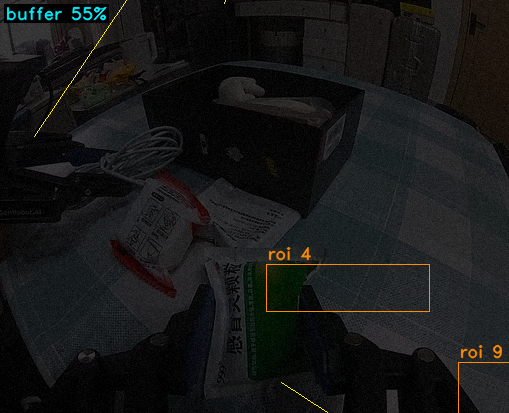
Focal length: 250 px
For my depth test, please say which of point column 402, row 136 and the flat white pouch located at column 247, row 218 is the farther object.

point column 402, row 136

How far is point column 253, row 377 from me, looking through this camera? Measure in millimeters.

96 millimetres

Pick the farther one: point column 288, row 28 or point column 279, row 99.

point column 288, row 28

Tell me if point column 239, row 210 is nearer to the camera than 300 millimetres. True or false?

true

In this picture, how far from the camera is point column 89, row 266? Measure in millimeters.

153 millimetres

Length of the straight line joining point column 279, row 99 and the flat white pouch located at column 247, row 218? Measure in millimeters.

90 millimetres

